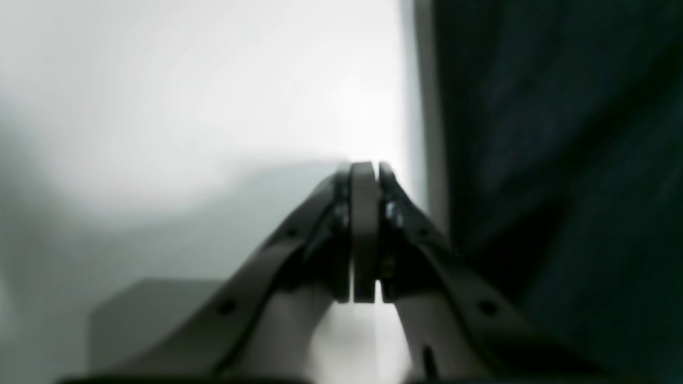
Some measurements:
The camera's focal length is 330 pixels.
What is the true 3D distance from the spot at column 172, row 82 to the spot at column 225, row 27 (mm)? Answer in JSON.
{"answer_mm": 27}
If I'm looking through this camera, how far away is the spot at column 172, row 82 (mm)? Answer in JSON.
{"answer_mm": 120}
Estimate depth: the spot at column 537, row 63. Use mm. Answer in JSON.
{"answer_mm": 134}
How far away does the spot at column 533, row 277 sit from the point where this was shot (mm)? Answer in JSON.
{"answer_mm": 125}
